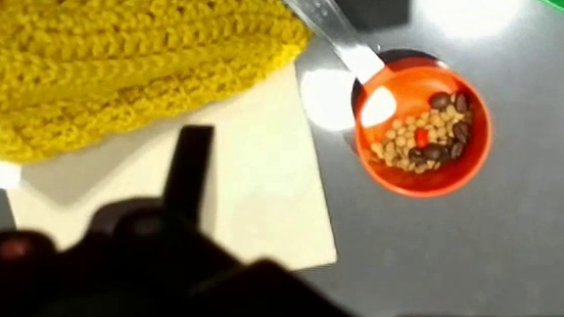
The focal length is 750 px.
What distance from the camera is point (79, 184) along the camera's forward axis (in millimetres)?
394

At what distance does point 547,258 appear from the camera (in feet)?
1.326

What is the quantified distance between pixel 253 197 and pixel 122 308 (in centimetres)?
27.7

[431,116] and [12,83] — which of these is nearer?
[12,83]

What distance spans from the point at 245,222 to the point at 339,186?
52 mm

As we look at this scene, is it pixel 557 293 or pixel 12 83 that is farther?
pixel 557 293

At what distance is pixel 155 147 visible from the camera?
38.6cm

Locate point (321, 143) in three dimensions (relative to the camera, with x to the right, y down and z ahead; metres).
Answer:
(0.020, -0.008, 0.387)

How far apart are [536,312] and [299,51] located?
0.633 ft

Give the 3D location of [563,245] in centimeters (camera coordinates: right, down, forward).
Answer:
(14.8, 4.5, 40.2)

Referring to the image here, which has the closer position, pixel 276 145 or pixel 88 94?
pixel 88 94

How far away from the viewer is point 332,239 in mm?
402

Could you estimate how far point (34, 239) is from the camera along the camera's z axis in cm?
11.1

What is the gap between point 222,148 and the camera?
38.4 cm

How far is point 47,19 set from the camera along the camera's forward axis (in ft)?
0.962

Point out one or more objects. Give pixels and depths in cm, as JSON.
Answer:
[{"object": "measuring cup", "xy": [411, 89], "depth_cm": 37.0}]

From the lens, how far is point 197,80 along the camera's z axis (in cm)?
36.1

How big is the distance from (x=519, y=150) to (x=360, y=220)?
0.294 ft
